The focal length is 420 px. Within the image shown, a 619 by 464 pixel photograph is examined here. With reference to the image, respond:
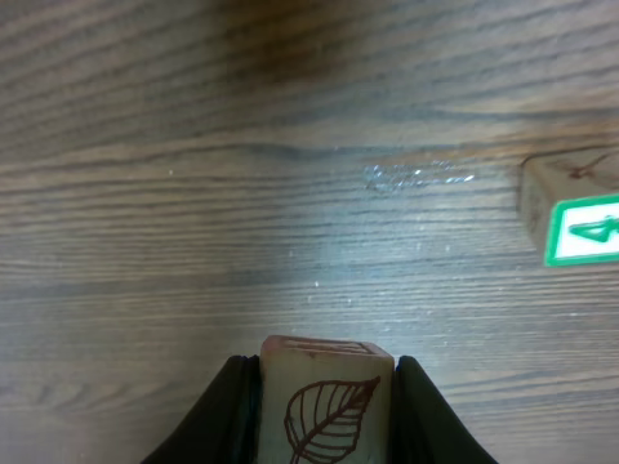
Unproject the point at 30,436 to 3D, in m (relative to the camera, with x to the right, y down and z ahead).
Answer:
(-0.226, 0.166, 0.337)

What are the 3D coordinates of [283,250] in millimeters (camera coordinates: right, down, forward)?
(-12, 9, 198)

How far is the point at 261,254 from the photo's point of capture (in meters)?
0.201

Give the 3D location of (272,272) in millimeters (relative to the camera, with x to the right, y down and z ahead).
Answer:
(-18, 20, 207)

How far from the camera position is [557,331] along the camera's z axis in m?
0.216

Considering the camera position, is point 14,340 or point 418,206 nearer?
point 418,206

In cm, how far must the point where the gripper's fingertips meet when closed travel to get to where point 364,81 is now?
10.4

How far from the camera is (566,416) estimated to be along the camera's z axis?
26.0 centimetres

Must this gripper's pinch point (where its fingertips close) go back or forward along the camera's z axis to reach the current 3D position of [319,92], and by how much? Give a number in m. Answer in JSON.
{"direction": "forward", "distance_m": 0.057}

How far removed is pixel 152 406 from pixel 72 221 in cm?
15.9

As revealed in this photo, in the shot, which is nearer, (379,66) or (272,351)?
(272,351)

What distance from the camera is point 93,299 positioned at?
0.230 m

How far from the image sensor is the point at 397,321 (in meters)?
0.221

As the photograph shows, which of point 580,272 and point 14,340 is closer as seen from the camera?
point 580,272

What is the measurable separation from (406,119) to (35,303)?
22.4 cm

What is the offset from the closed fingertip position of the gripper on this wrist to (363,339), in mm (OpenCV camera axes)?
(30, 26, 137)

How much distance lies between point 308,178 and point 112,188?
0.088 metres

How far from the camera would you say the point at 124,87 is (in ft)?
0.516

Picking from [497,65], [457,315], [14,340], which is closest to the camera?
[497,65]

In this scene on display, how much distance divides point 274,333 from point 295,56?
0.487ft

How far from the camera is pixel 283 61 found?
147 millimetres

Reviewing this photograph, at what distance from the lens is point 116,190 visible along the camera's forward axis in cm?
18.6

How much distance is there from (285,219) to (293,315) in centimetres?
6.2

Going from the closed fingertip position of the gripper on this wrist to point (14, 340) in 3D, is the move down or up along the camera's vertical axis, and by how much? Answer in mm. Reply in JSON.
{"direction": "down", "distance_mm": 34}

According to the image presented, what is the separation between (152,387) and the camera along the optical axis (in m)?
0.278

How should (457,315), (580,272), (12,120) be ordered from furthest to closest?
(457,315) → (580,272) → (12,120)

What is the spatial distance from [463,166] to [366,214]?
4.4 cm
